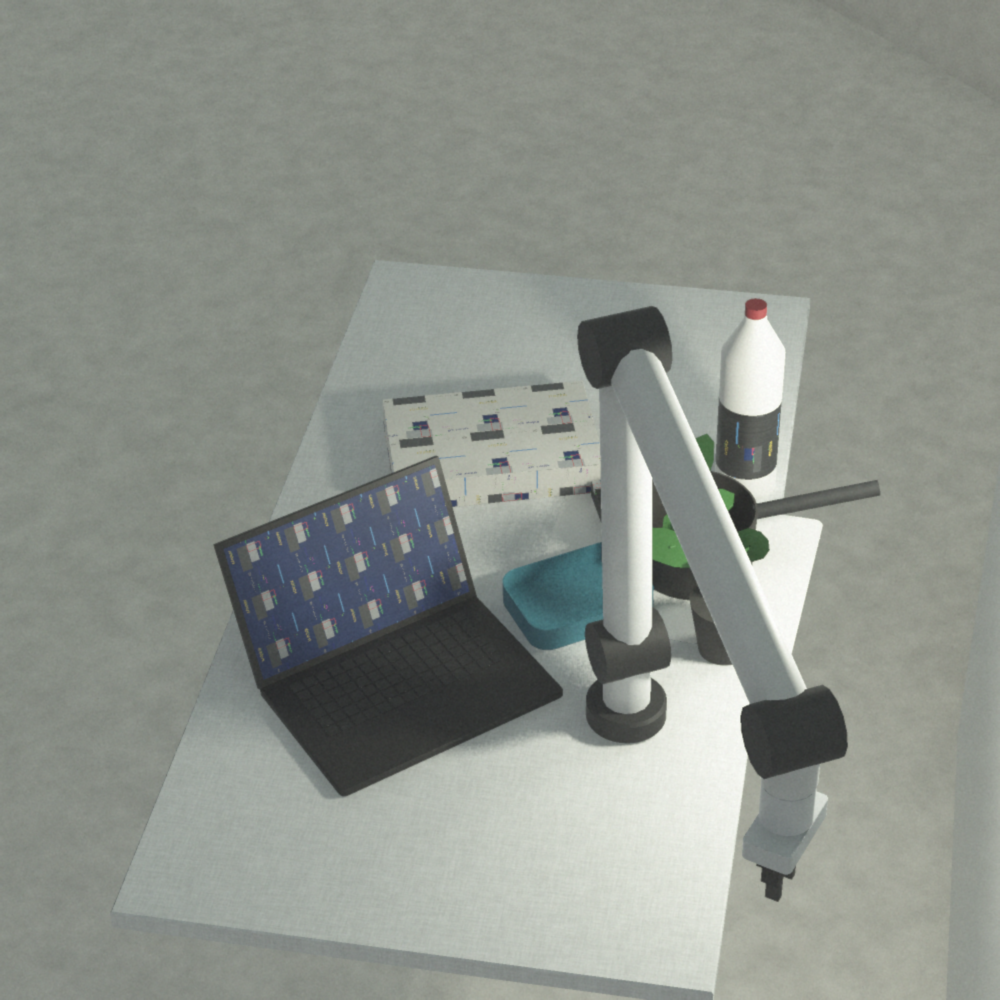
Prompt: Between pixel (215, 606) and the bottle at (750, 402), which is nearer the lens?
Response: The bottle at (750, 402)

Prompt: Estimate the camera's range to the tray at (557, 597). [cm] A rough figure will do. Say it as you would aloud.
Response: Three hundred twelve centimetres

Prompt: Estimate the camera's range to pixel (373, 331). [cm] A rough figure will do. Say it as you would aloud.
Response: Three hundred sixty-two centimetres

